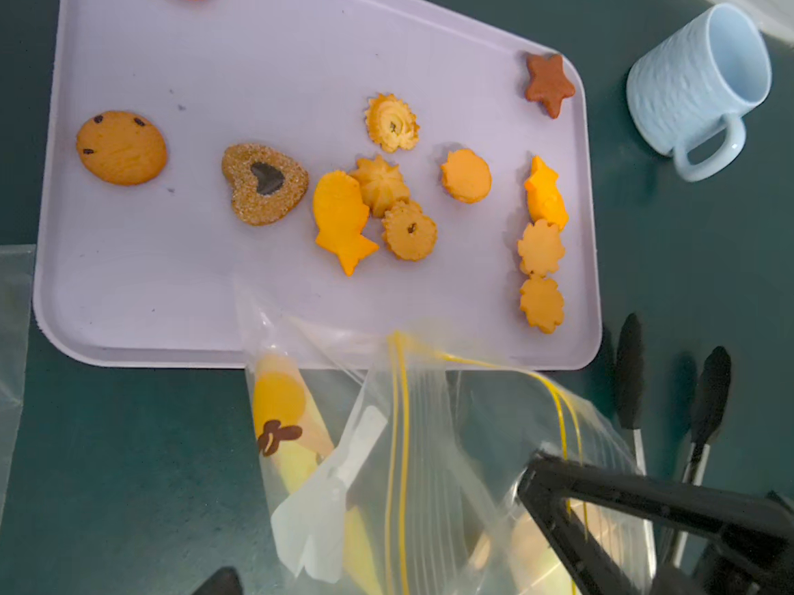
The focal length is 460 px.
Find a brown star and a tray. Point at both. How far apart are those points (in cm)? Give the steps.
Brown star: pixel (549, 85), depth ≈ 39.5 cm
Tray: pixel (262, 62), depth ≈ 30.7 cm
Gap across the image ≈ 21.4 cm
Depth gap = 39.5 - 30.7 = 8.8 cm
Straight-line distance = sqrt(gap across the image^2 + depth gap^2) = sqrt(21.4^2 + 8.8^2) = 23.1 cm
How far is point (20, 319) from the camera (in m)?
0.233
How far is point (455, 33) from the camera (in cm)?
37.9
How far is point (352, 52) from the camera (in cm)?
33.7
